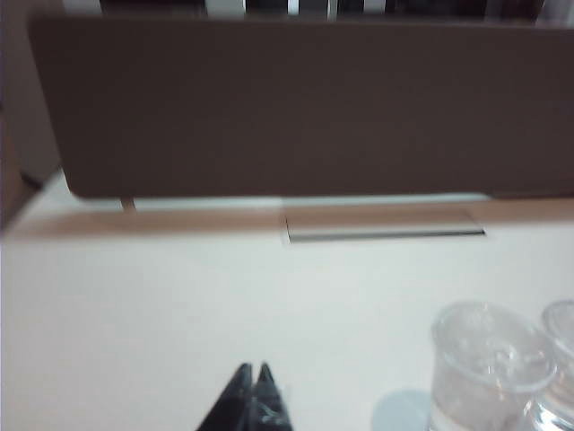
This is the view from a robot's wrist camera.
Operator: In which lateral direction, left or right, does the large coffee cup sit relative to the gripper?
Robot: right
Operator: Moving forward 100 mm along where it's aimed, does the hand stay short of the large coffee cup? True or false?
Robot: true
